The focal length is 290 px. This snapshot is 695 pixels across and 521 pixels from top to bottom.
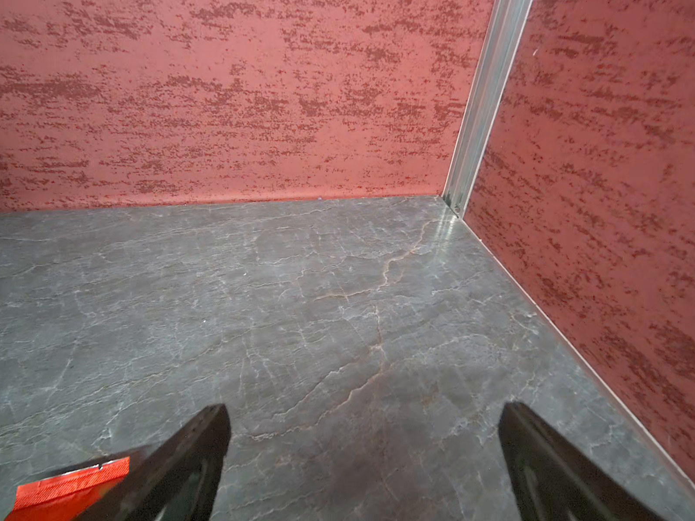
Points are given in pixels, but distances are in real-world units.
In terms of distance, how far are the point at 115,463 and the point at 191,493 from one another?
13.7cm

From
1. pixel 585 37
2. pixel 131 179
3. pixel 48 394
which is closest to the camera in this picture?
pixel 48 394

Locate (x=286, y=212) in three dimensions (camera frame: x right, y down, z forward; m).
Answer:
(-0.084, -0.064, 0.414)

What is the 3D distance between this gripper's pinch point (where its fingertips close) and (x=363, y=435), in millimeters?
123

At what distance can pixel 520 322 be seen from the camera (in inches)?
11.10

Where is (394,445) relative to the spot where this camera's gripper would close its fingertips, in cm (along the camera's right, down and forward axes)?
(2.7, 6.7, 10.2)

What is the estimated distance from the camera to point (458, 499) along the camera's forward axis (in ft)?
0.576

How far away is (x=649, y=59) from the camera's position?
0.770 feet

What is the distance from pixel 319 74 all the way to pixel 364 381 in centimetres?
35.4

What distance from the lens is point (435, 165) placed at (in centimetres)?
48.3

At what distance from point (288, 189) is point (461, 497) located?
41.3 cm

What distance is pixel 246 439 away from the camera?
0.198m

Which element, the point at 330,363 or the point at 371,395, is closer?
the point at 371,395

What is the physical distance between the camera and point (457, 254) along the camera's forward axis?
359 mm

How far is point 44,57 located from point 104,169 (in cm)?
12.2

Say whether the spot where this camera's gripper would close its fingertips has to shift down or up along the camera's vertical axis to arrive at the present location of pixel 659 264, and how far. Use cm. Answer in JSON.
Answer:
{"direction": "up", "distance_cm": 4.6}

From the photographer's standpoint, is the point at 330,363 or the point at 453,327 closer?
the point at 330,363

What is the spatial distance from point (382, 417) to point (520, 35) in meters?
0.438

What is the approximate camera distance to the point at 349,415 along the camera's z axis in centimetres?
21.1

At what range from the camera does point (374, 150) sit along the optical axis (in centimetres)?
45.1

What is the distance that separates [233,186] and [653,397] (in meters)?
0.538

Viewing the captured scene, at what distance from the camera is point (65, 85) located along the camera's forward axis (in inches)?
13.90

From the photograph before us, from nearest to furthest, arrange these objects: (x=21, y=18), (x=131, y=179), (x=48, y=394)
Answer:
(x=48, y=394) < (x=21, y=18) < (x=131, y=179)

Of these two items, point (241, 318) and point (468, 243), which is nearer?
point (241, 318)

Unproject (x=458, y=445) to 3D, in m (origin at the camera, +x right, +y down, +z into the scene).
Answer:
(0.076, 0.118, 0.198)

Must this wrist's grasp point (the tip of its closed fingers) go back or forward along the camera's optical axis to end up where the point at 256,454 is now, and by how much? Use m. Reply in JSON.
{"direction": "forward", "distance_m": 0.096}

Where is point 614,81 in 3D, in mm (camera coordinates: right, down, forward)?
(251, -157, 261)
